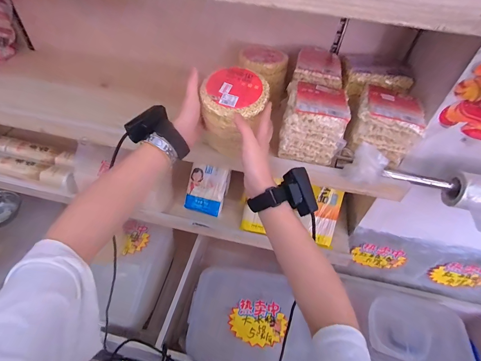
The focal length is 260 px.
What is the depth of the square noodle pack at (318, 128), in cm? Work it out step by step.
Endpoints: (321, 85), (307, 162)
Physical span ≈ 15.0 cm
Apparent span = √((321 − 307)² + (162 − 85)²) = 78 px
Distance = focal length × physical span ÷ apparent span = 260 × 15.0 ÷ 78 = 50.0 cm
